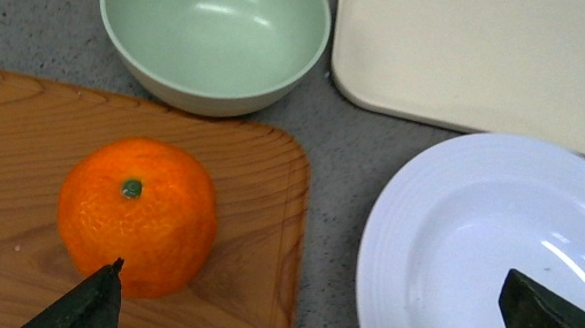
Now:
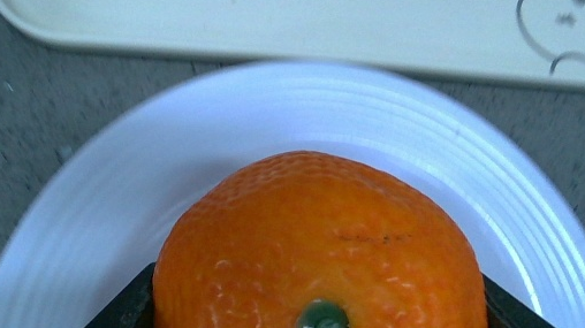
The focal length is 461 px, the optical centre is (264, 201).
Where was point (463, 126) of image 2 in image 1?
out of view
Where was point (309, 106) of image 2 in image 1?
[519, 161]
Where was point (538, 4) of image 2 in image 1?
out of view
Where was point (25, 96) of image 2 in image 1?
[343, 132]
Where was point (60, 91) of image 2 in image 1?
[361, 132]
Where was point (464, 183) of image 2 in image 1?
out of view
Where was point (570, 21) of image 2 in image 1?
out of view
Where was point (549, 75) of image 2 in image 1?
out of view
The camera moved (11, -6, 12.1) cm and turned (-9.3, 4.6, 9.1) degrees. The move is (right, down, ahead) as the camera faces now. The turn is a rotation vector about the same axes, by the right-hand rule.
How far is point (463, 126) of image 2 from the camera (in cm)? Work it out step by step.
Same point in image 1: out of view, so can't triangulate
Estimated depth ≈ 17.4 cm
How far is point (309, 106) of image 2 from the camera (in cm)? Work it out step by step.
Same point in image 1: (519, 161)
Lens distortion: small
With the camera's turn undone = (519, 161) rotated by (9.3, -4.6, -9.1) degrees = (465, 50)
Parallax in x = 465 − 309 = 156 px
Pixels from centre = 465 − 264 = 201 px
Depth = (focal length × move right − pixels from centre × move ahead) / parallax = (461 × 11 − 201 × 12.1) / 156 = (5071 − 2432.1) / 156 = 2638.9 / 156 = 16.9 cm
